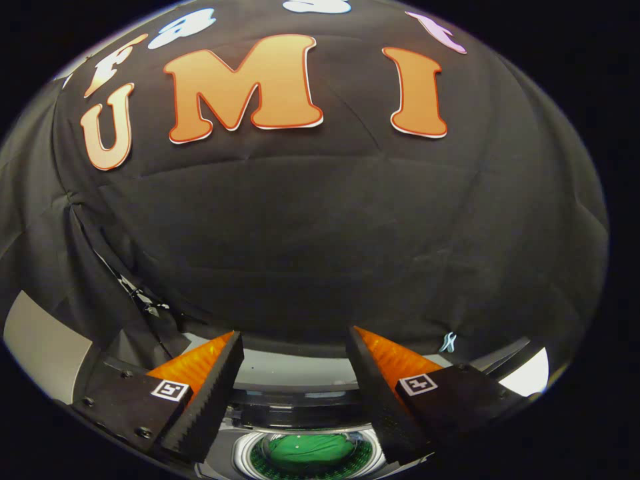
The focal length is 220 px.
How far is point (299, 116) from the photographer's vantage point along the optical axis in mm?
411

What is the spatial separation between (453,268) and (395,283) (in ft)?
0.724

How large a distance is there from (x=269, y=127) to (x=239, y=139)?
78 mm

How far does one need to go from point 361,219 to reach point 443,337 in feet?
2.862

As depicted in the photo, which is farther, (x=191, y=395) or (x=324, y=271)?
(x=324, y=271)

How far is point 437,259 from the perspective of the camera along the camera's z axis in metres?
0.626

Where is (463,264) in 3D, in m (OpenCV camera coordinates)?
(0.499, 0.087, 0.634)

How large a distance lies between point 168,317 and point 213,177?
94.4cm

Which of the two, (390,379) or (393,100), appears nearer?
(390,379)

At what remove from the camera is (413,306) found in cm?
74.3

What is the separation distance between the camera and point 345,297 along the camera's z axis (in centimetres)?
70.3

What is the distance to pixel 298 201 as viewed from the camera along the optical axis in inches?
20.62

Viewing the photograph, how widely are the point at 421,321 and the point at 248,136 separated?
966 mm

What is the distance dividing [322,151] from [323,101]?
0.140 meters

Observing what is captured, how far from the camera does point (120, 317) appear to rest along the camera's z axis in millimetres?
629

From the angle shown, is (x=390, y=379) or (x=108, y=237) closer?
(x=390, y=379)

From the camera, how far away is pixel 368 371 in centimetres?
9.5

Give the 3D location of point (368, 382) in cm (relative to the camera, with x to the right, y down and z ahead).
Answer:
(2.9, 8.5, 9.0)

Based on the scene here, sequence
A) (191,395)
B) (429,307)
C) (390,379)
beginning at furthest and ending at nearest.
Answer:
(429,307) → (390,379) → (191,395)

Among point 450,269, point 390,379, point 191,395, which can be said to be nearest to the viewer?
point 191,395

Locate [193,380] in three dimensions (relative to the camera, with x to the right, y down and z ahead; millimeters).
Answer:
(-59, 79, 71)

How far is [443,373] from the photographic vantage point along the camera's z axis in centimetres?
7.2

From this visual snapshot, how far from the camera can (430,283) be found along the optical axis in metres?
0.682
